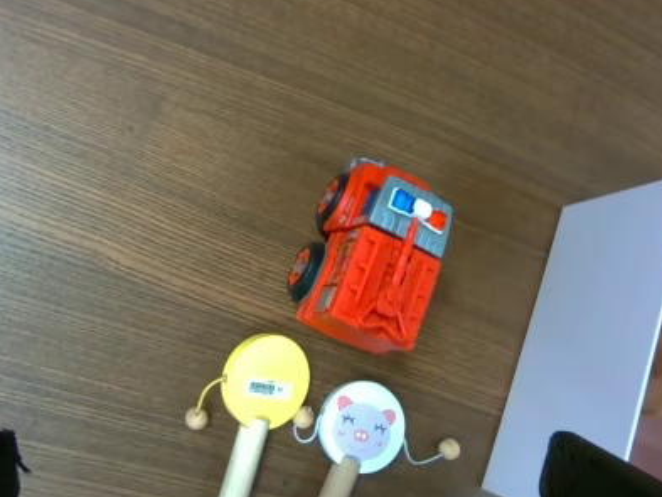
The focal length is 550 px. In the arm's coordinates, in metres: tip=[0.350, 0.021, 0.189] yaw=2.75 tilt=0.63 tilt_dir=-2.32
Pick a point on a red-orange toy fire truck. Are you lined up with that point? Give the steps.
Red-orange toy fire truck: pixel (363, 275)
Where the gripper would land if lowered straight down: (186, 377)
Error right in the image ≈ 0.072 m
Error up in the image ≈ 0.049 m
Image right, in the arm's axes = (cos(yaw), sin(yaw)) = (cos(2.75), sin(2.75)) = (-0.924, 0.382)
Image up, in the arm's axes = (-sin(yaw), cos(yaw)) = (-0.382, -0.924)
Move = error right × image right + error up × image up = 0.072 × (-0.924, 0.382) + 0.049 × (-0.382, -0.924) = (-0.085, -0.018) m
New position = tip + move = (0.350, 0.021) + (-0.085, -0.018) = (0.265, 0.003) m
Distance to move = √((-0.085)² + (-0.018)²) = 0.087 m
Lined up (within 0.02 m)? 0.087 ≥ 0.02, so no
